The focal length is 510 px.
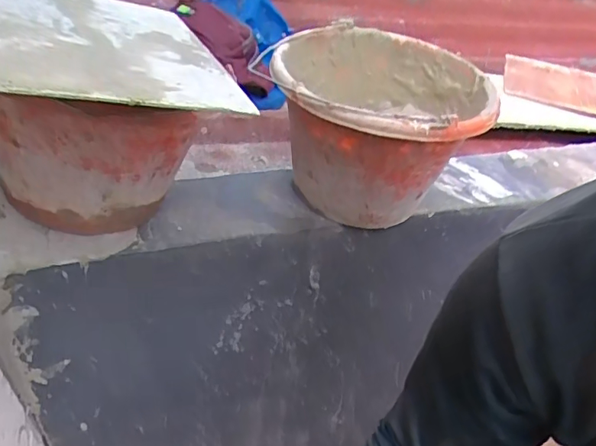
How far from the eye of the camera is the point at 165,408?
2.295 feet

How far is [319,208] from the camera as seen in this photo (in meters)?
0.577

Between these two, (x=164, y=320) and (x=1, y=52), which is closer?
(x=1, y=52)

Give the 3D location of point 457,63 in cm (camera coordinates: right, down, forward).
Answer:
(18.2, -18.2, 58.2)

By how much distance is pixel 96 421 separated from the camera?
2.141ft

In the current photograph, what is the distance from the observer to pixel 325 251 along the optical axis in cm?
59.9

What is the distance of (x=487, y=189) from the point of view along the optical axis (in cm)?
68.3

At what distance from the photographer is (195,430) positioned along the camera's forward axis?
76.9 centimetres

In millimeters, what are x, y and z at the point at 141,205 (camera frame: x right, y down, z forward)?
(-152, -17, 495)

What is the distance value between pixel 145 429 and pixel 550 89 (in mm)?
924

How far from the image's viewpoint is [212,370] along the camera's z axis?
685 millimetres

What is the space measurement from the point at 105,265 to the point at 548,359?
0.396 meters

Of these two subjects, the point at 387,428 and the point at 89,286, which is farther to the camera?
the point at 89,286

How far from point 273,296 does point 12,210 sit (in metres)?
0.298

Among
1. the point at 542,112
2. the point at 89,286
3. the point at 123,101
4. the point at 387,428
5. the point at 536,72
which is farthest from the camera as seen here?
the point at 536,72

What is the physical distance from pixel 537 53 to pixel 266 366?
1.017 meters

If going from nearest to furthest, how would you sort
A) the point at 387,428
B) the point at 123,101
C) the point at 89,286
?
1. the point at 123,101
2. the point at 387,428
3. the point at 89,286

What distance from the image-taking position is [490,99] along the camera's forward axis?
519mm

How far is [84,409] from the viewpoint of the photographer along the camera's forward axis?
2.075 feet

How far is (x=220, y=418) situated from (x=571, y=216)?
0.645m

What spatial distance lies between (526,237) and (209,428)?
0.643 metres

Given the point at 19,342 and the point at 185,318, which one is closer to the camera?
the point at 19,342

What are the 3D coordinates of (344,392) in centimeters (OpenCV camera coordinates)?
(8.0, 28.8, 86.3)
